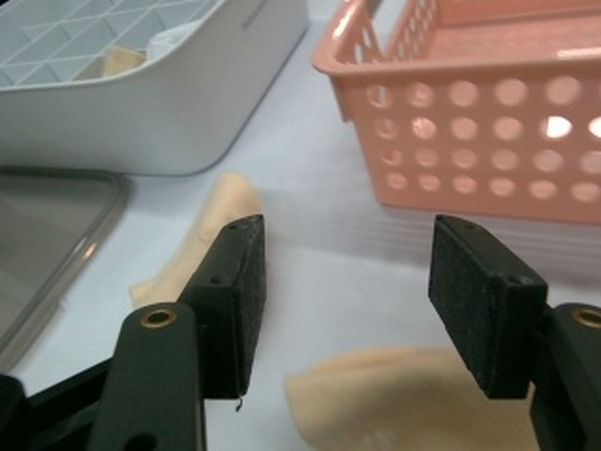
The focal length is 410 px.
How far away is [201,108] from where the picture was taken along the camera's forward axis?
0.246m

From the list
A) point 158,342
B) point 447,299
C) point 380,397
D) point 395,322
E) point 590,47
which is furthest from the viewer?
point 590,47

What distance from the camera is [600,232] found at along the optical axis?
0.164 m

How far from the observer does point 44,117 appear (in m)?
0.260

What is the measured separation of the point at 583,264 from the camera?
0.158 m

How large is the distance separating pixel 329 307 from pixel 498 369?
4.35 inches

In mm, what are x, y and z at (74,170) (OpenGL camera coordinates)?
(-166, 41, -305)

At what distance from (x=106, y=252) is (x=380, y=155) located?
0.173 m

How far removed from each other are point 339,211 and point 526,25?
199mm

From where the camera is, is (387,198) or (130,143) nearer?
(387,198)

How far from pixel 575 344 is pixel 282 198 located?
0.609 feet

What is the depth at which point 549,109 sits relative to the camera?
0.131 meters

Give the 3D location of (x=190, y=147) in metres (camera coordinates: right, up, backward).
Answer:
(-0.068, 0.048, -0.255)

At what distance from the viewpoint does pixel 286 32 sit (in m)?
0.331

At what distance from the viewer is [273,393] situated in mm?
162

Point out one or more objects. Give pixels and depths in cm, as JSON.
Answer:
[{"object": "beige sock", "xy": [408, 403], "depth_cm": 11.7}]

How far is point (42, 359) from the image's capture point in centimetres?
20.9

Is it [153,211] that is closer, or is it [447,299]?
[447,299]
